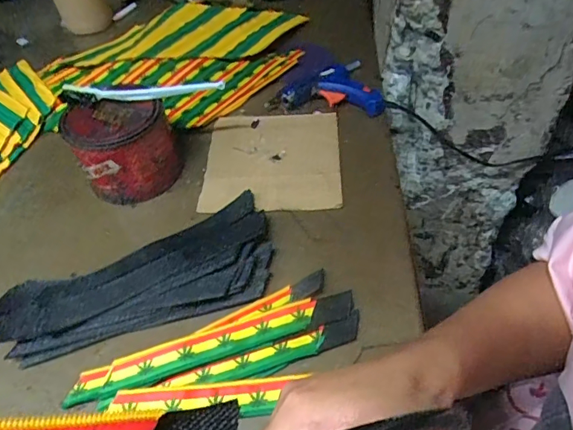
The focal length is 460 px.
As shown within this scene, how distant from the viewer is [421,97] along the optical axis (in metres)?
0.583

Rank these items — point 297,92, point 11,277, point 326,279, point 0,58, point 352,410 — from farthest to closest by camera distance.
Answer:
1. point 0,58
2. point 297,92
3. point 11,277
4. point 326,279
5. point 352,410

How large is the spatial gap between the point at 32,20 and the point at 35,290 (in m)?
0.757

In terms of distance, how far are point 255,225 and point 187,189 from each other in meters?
0.106

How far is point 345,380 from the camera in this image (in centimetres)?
22.8

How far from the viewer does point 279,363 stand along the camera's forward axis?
0.376 m

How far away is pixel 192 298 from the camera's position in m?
0.411

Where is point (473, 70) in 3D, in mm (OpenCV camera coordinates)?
(208, -161, 508)

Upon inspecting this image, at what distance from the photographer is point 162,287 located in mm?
417

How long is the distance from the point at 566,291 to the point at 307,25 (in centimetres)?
53.5

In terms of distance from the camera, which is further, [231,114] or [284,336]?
[231,114]

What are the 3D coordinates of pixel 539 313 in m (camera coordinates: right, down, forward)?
(0.178, 0.069, 0.319)

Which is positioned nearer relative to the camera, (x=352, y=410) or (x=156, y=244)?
(x=352, y=410)

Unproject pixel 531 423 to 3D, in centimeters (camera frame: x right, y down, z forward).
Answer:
(21.8, 18.5, 40.5)

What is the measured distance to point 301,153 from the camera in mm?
540

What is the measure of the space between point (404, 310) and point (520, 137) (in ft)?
1.037

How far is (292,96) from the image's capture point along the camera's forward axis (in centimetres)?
59.1

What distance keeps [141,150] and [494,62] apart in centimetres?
38.7

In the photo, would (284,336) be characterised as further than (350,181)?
No

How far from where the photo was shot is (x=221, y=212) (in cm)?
48.1

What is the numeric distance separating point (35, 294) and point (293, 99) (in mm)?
364

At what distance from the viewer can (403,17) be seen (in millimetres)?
506

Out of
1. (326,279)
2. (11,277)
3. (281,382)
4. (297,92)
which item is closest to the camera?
(281,382)
